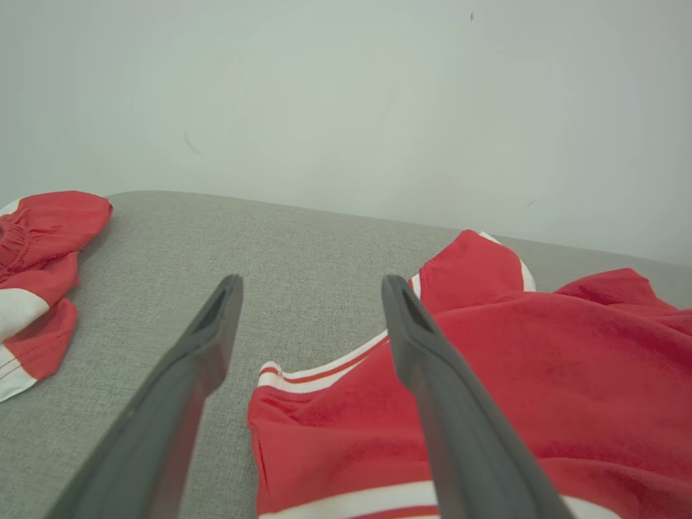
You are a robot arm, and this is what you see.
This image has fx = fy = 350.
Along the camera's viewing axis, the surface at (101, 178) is 564 millimeters out.
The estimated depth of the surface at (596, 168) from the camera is 568 millimeters.
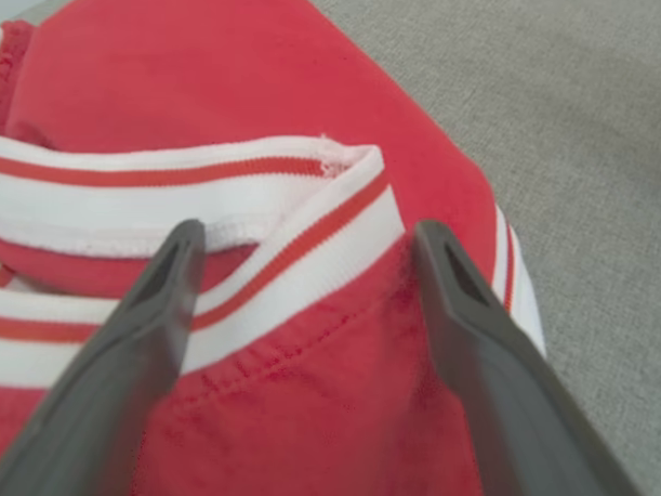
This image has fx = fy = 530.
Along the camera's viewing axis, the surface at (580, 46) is 287 millimeters out.
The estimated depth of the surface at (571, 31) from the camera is 298 millimeters.
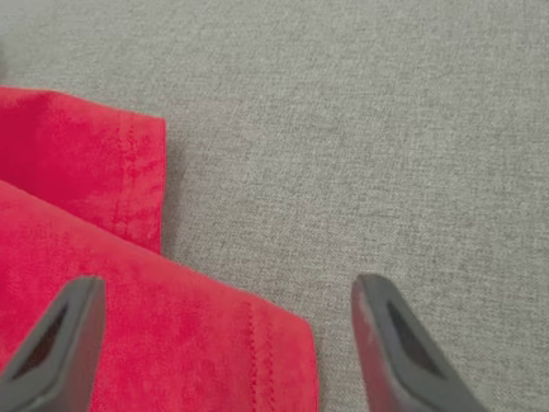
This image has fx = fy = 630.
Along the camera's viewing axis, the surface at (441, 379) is 84 millimeters out.
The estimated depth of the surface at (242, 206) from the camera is 216 millimeters.
